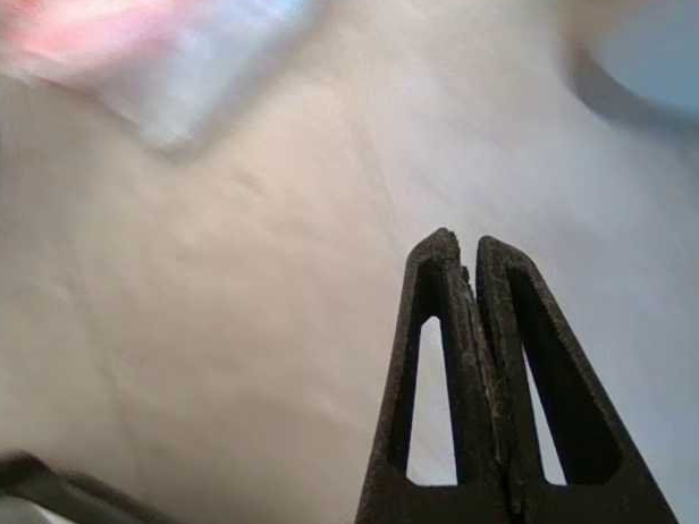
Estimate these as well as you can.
The z-distance from the camera to the surface at (657, 261) is 70.2 centimetres.
The camera sees the surface at (645, 366) at a depth of 69.4 centimetres.
Along the camera's viewing axis, the surface at (25, 127) is 72.5 centimetres out.
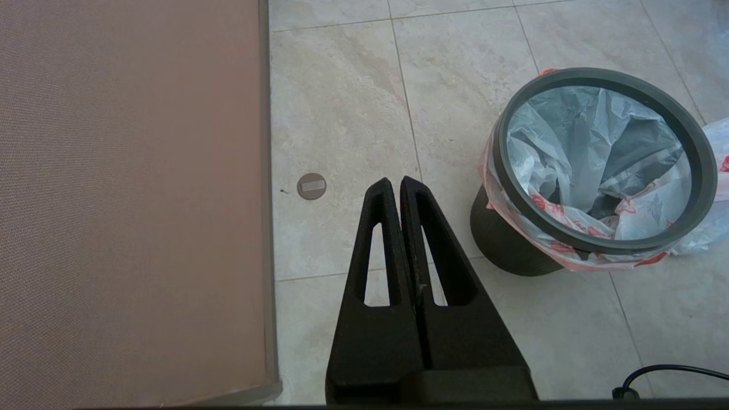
The z-distance from the camera to the surface at (619, 358) is 63.5 centimetres.
The camera sees the surface at (667, 137) at a depth of 49.6 centimetres.
Along the camera's viewing axis, the surface at (649, 19) is 95.2 centimetres out.
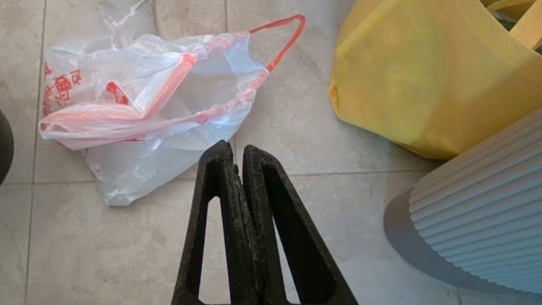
The z-distance from the camera to the surface at (493, 258) is 52.3 centimetres.
The camera sees the surface at (468, 130) at a depth of 56.8 centimetres.
Along the camera's viewing axis, the surface at (464, 103) is 53.8 centimetres out.
